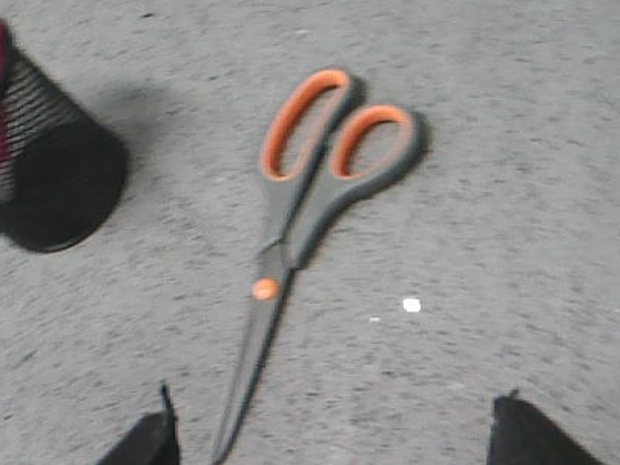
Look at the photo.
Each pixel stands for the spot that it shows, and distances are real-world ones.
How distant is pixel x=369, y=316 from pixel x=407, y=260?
roughly 31 mm
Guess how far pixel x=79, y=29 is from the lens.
roughly 481 mm
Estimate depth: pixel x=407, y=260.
roughly 332 mm
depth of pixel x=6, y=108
roughly 338 mm
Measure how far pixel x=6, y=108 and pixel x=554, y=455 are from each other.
roughly 306 mm
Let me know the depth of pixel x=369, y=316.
roughly 326 mm
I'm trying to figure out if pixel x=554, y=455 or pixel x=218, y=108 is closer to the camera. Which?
pixel x=554, y=455
